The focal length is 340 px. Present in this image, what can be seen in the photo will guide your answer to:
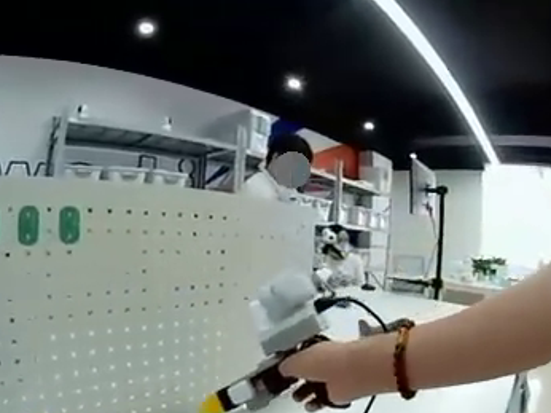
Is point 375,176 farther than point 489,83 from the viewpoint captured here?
Yes

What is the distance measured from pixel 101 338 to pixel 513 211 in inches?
239.32

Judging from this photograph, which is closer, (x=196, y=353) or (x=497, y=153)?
(x=196, y=353)

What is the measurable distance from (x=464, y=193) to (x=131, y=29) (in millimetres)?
5484

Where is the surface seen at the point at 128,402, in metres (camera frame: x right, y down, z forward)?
(-0.206, 0.264, 0.377)

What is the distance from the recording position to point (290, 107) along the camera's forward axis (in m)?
4.314

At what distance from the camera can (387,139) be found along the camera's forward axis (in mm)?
5390

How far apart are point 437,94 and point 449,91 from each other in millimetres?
1076

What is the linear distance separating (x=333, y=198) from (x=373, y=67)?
5.311 feet

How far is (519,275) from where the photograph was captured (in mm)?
4376

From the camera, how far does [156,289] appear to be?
426 mm

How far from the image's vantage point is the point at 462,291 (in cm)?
289.4

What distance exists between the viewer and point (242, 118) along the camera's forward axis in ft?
10.398

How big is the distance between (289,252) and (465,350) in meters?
0.409

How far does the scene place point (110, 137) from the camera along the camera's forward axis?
2396mm

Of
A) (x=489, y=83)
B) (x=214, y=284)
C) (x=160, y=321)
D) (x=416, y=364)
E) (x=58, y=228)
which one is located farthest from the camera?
(x=489, y=83)

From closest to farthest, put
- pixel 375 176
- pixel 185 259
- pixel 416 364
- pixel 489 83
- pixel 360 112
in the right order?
pixel 416 364 → pixel 185 259 → pixel 489 83 → pixel 360 112 → pixel 375 176

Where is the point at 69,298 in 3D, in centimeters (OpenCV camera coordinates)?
(-24.9, 10.0, 34.0)

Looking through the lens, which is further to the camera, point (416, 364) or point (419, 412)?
point (419, 412)

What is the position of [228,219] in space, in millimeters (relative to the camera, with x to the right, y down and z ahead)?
(-72, 19, 517)

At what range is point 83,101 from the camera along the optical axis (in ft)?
8.209

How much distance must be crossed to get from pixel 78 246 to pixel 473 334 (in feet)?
1.389

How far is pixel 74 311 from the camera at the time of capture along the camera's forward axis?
34.2cm
